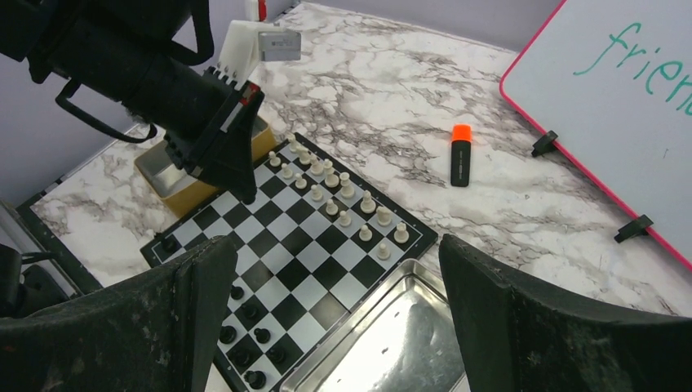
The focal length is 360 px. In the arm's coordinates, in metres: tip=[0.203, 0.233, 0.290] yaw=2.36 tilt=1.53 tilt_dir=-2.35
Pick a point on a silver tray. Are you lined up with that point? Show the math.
Silver tray: at (390, 351)
Where the gripper would land if lowered vertically: (378, 377)
Offset right in the image ≈ 0.014 m
Offset up in the image ≈ 0.024 m
Image right, in the arm's axes = (cos(yaw), sin(yaw)) = (cos(2.36), sin(2.36)) = (-0.710, 0.704)
Image up, in the arm's axes = (-sin(yaw), cos(yaw)) = (-0.704, -0.710)
Move = offset right · image right + offset up · image up = 0.014 · (-0.710, 0.704) + 0.024 · (-0.704, -0.710) = (-0.027, -0.007) m
Goal = tip + move = (0.203, 0.233) + (-0.027, -0.007) = (0.176, 0.226) m
Distance to move = √((-0.027)² + (-0.007)²) = 0.028 m
Lined up (within 0.02 m)? 0.028 ≥ 0.02, so no
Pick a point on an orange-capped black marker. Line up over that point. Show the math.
Orange-capped black marker: at (462, 130)
Where the gripper would land if lowered vertically: (378, 377)
Offset right in the image ≈ 0.143 m
Offset up in the image ≈ 0.321 m
Image right, in the arm's axes = (cos(yaw), sin(yaw)) = (cos(2.36), sin(2.36)) = (-0.710, 0.704)
Image up, in the arm's axes = (-sin(yaw), cos(yaw)) = (-0.704, -0.710)
Move = offset right · image right + offset up · image up = 0.143 · (-0.710, 0.704) + 0.321 · (-0.704, -0.710) = (-0.328, -0.127) m
Goal = tip + move = (0.203, 0.233) + (-0.328, -0.127) = (-0.125, 0.106) m
Distance to move = √((-0.328)² + (-0.127)²) = 0.352 m
Already lined up (within 0.02 m)? 0.352 ≥ 0.02, so no
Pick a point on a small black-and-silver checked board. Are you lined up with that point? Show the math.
Small black-and-silver checked board: at (311, 269)
Where the gripper would land if lowered vertically: (378, 377)
Offset right in the image ≈ -0.072 m
Offset up in the image ≈ 0.117 m
Image right, in the arm's axes = (cos(yaw), sin(yaw)) = (cos(2.36), sin(2.36)) = (-0.710, 0.704)
Image up, in the arm's axes = (-sin(yaw), cos(yaw)) = (-0.704, -0.710)
Move = offset right · image right + offset up · image up = -0.072 · (-0.710, 0.704) + 0.117 · (-0.704, -0.710) = (-0.031, -0.134) m
Goal = tip + move = (0.203, 0.233) + (-0.031, -0.134) = (0.172, 0.099) m
Distance to move = √((-0.031)² + (-0.134)²) = 0.138 m
Lined up (within 0.02 m)? 0.138 ≥ 0.02, so no
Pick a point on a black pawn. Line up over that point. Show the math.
Black pawn: at (263, 335)
Where the gripper would land if lowered vertically: (378, 377)
Offset right in the image ≈ -0.119 m
Offset up in the image ≈ 0.039 m
Image right, in the arm's axes = (cos(yaw), sin(yaw)) = (cos(2.36), sin(2.36)) = (-0.710, 0.704)
Image up, in the arm's axes = (-sin(yaw), cos(yaw)) = (-0.704, -0.710)
Move = offset right · image right + offset up · image up = -0.119 · (-0.710, 0.704) + 0.039 · (-0.704, -0.710) = (0.057, -0.111) m
Goal = tip + move = (0.203, 0.233) + (0.057, -0.111) = (0.260, 0.122) m
Distance to move = √(0.057² + (-0.111)²) = 0.125 m
Already lined up (within 0.02 m)? 0.125 ≥ 0.02, so no
